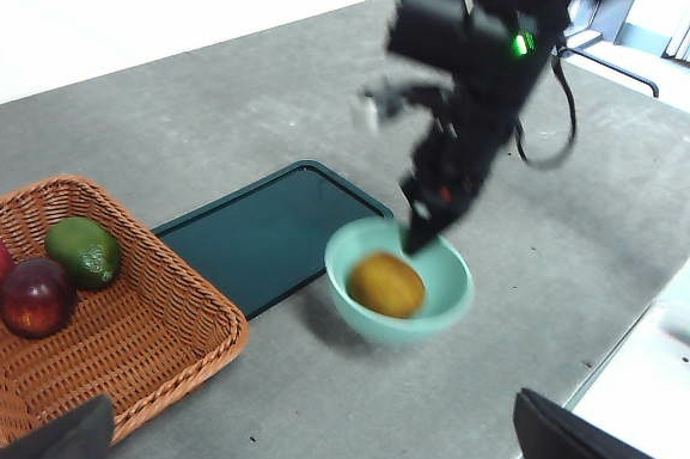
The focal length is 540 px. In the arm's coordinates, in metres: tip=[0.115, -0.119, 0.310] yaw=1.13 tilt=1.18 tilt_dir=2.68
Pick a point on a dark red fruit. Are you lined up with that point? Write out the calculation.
Dark red fruit: pixel (36, 298)
Spot straight below the gripper: below the picture
Gap right in the picture ≈ -0.219 m
Gap up in the picture ≈ 0.245 m
Picture right, in the arm's axes = (cos(yaw), sin(yaw)) = (cos(1.13), sin(1.13)) = (0.427, 0.904)
Picture up, in the arm's axes = (-sin(yaw), cos(yaw)) = (-0.904, 0.427)
Move = gap right × picture right + gap up × picture up = -0.219 × (0.427, 0.904) + 0.245 × (-0.904, 0.427) = (-0.315, -0.093) m
Goal = tip + move = (0.115, -0.119) + (-0.315, -0.093) = (-0.200, -0.212) m
Length of the move = √((-0.315)² + (-0.093)²) = 0.328 m
Lined up (within 0.02 m)? 0.328 ≥ 0.02, so no
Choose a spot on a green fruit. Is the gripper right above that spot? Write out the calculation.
Green fruit: pixel (84, 251)
Spot straight below the gripper: below the picture
Gap right in the picture ≈ -0.197 m
Gap up in the picture ≈ 0.303 m
Picture right, in the arm's axes = (cos(yaw), sin(yaw)) = (cos(1.13), sin(1.13)) = (0.427, 0.904)
Picture up, in the arm's axes = (-sin(yaw), cos(yaw)) = (-0.904, 0.427)
Move = gap right × picture right + gap up × picture up = -0.197 × (0.427, 0.904) + 0.303 × (-0.904, 0.427) = (-0.358, -0.049) m
Goal = tip + move = (0.115, -0.119) + (-0.358, -0.049) = (-0.243, -0.168) m
Length of the move = √((-0.358)² + (-0.049)²) = 0.361 m
Lined up (within 0.02 m)? 0.361 ≥ 0.02, so no
